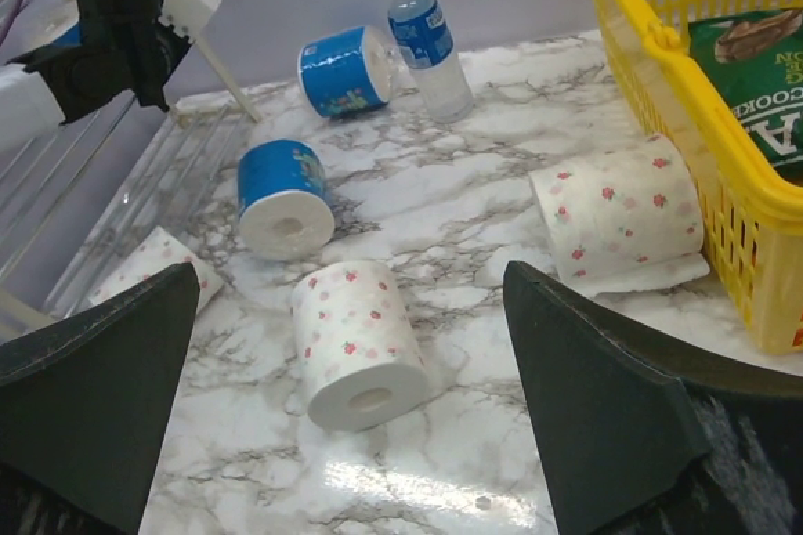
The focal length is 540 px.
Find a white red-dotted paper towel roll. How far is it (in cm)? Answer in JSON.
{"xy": [362, 372], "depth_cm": 43.2}
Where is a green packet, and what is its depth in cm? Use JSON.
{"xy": [749, 54], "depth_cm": 50.7}
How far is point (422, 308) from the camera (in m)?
0.56
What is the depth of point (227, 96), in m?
1.02
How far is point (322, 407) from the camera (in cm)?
45.2
